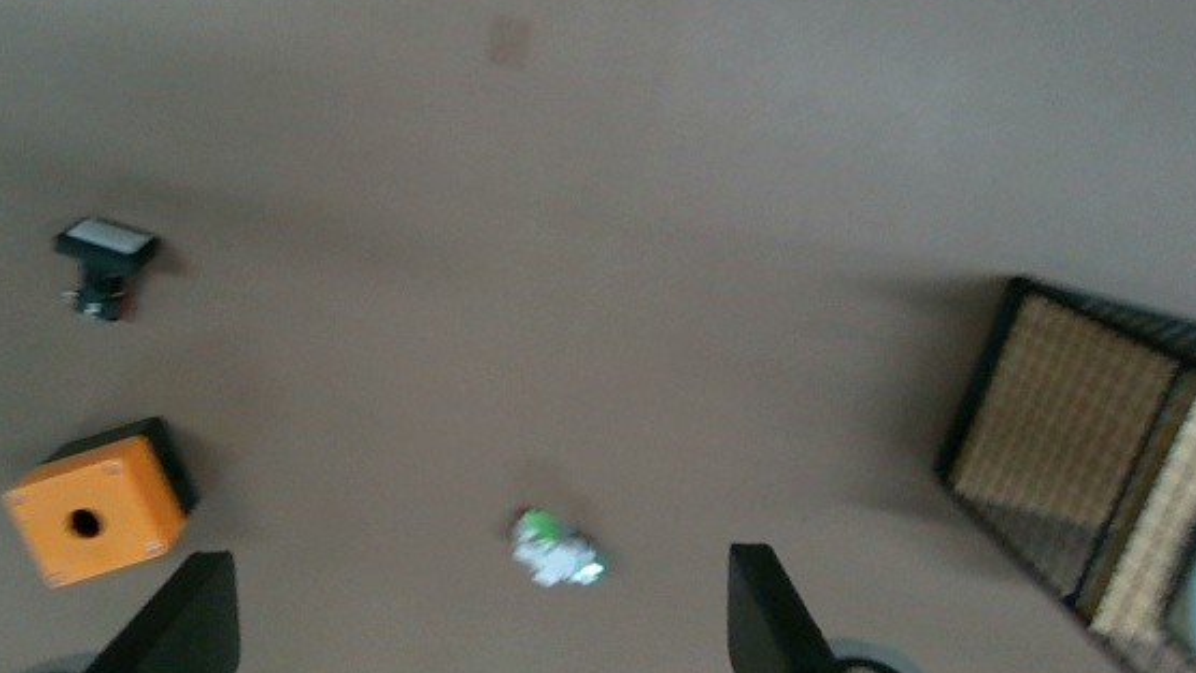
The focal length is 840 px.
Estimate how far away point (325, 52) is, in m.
0.516
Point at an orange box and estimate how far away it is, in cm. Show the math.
Position in the image: (95, 510)
Edge pixels: (67, 449), (126, 567)
Size in pixels = √((126 - 67)² + (567 - 449)²) = 132 px
Physical size ≈ 8.5 cm
Depth = focal length × physical size / size in pixels = 840 × 8.5 / 132 = 54.1 cm
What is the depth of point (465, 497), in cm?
59.2
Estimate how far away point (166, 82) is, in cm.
51.8
